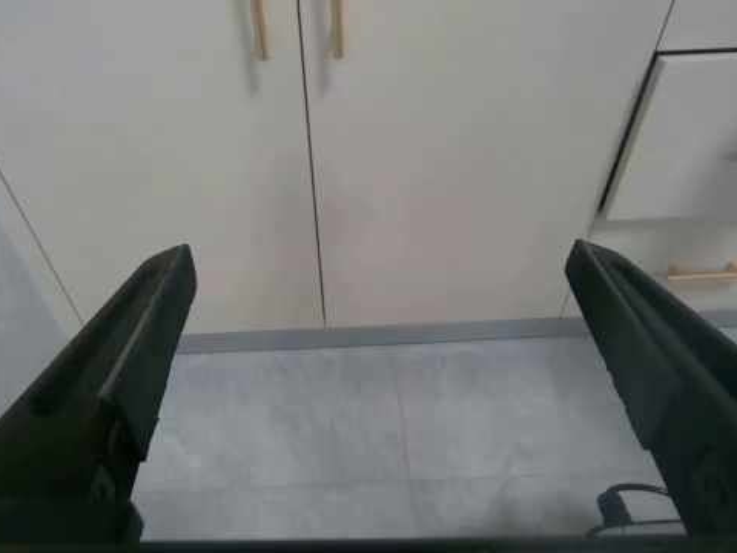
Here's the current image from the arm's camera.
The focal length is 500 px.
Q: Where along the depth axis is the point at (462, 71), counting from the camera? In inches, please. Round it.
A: 22
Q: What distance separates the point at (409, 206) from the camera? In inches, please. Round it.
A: 27
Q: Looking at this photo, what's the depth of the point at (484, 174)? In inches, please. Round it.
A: 26
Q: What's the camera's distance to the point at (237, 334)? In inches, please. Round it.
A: 35
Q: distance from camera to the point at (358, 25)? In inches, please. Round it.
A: 21
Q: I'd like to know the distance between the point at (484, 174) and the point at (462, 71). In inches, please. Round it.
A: 6
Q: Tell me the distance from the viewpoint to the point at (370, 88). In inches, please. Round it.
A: 22
